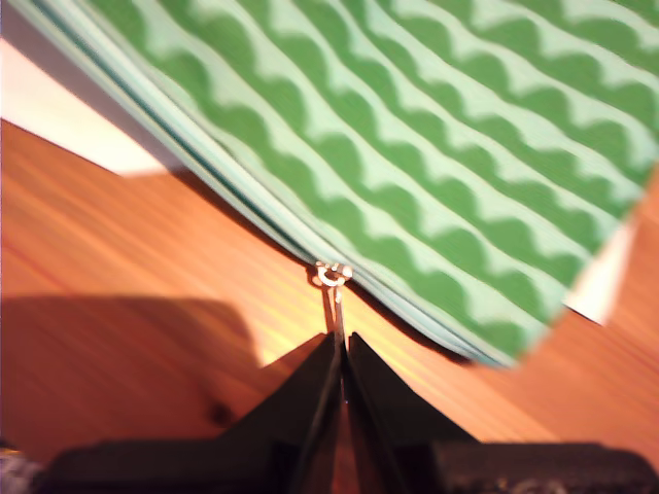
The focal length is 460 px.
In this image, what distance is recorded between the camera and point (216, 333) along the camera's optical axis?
136mm

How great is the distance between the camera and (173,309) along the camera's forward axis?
0.441 ft

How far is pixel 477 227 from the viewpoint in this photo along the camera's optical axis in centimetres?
14.3

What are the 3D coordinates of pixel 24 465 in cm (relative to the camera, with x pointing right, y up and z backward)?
(-7.8, -5.4, -11.6)

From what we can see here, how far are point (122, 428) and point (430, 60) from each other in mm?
135

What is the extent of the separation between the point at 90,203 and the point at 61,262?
0.019 m

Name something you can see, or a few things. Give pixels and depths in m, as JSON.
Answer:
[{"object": "wooden counter", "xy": [125, 236], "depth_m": 0.137}, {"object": "zipper", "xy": [332, 277], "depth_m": 0.141}]

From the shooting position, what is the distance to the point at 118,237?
0.449 feet

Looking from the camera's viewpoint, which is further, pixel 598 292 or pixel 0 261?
pixel 598 292

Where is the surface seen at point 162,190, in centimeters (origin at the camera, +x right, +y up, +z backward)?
(-5.3, 1.8, -14.3)

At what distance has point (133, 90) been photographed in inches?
4.82

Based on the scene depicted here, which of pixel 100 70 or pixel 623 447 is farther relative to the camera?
pixel 623 447

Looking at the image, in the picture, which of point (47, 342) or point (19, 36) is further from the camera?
point (19, 36)

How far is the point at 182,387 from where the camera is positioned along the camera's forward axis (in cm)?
13.0

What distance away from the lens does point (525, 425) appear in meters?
0.149

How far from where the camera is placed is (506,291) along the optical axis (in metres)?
0.143

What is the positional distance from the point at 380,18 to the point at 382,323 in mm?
91

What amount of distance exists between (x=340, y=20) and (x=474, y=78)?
44 millimetres
